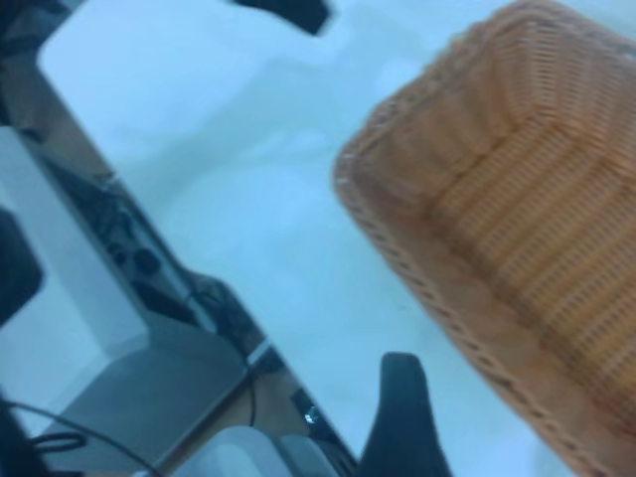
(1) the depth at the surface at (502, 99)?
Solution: About 45.6 centimeters.
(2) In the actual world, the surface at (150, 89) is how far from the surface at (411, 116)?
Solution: About 35.0 centimeters.
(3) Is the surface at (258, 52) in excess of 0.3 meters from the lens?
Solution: Yes.
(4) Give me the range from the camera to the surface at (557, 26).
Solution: About 39.9 centimeters.
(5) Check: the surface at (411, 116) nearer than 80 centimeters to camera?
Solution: Yes.
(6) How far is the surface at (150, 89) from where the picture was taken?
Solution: About 66.4 centimeters.
